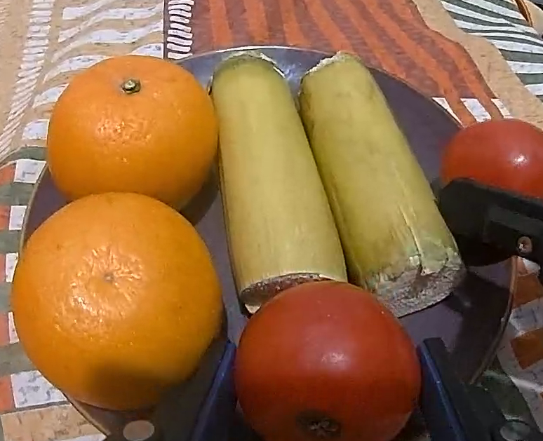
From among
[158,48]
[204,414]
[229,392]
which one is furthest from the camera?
[158,48]

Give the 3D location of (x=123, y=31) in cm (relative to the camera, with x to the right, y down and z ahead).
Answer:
(-9.1, -11.2, 23.1)

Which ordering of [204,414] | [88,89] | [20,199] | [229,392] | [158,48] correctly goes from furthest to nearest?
1. [158,48]
2. [20,199]
3. [88,89]
4. [229,392]
5. [204,414]

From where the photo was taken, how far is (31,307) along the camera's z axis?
0.10m

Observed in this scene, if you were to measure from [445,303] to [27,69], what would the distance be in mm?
260

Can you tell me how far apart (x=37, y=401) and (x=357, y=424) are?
112 millimetres

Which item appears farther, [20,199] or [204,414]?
[20,199]

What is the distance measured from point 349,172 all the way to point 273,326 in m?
0.07

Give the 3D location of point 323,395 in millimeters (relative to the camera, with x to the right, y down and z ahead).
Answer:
(11, 39, 89)

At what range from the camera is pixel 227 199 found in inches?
5.86

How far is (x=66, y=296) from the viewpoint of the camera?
10.1 centimetres

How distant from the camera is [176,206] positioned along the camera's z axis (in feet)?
0.50

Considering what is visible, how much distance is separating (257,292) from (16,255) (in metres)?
0.10

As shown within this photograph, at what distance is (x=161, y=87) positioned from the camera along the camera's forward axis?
0.463 feet

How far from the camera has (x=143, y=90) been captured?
0.14m

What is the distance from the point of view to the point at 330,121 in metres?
0.16

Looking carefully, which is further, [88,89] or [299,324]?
[88,89]

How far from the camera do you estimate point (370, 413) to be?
9.0 cm

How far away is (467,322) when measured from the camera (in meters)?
0.14

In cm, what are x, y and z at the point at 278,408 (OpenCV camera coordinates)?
(0.1, 4.3, 9.3)

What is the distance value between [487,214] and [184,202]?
103 mm

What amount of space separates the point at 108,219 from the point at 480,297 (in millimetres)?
126

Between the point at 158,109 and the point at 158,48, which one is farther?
the point at 158,48
